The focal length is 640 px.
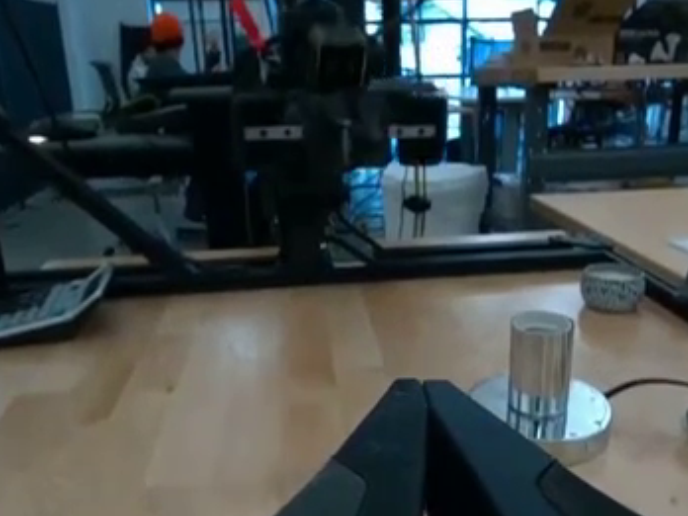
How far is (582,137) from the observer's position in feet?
8.613

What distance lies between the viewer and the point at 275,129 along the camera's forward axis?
1.803ft

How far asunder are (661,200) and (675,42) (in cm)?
160.6

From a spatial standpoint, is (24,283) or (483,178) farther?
(483,178)

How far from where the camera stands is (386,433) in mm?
82

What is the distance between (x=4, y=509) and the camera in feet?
1.239

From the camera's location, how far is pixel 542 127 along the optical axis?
2.259m

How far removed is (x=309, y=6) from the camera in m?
0.598

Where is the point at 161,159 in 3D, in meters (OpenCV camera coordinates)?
(-0.315, -0.169, 1.128)

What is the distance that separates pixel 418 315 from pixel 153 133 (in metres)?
0.749

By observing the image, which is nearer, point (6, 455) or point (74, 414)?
point (6, 455)

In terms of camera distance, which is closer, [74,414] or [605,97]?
[74,414]

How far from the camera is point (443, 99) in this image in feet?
1.932

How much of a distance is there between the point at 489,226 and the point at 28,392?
2328mm

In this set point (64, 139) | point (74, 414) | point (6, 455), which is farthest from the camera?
point (64, 139)

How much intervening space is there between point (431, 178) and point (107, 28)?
3.870 meters

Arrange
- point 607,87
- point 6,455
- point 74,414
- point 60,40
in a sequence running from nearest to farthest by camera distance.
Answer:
point 6,455 < point 74,414 < point 607,87 < point 60,40

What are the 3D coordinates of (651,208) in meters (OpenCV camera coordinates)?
(0.507, -0.081, 1.054)

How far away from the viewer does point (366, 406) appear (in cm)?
47.6

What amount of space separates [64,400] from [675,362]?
493 millimetres

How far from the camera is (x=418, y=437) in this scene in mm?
80

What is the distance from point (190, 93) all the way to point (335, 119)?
69.1 centimetres

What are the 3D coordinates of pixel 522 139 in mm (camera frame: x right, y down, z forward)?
(637, -419, 2301)
